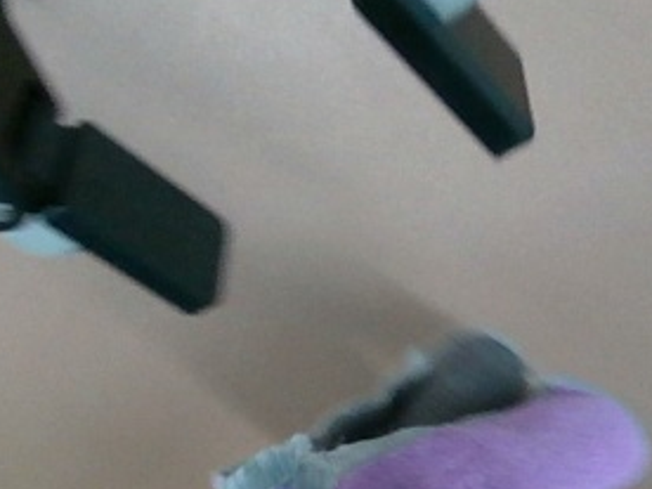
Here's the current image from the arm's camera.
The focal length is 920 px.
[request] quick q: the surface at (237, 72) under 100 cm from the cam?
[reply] yep
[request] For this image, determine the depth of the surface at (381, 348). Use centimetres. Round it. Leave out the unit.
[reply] 53
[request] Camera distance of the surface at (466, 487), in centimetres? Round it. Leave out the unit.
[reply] 17
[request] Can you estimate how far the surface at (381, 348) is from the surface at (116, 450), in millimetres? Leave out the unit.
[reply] 189
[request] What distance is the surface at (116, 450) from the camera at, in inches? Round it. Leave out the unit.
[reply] 23
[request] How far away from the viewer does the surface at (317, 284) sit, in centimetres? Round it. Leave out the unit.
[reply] 55
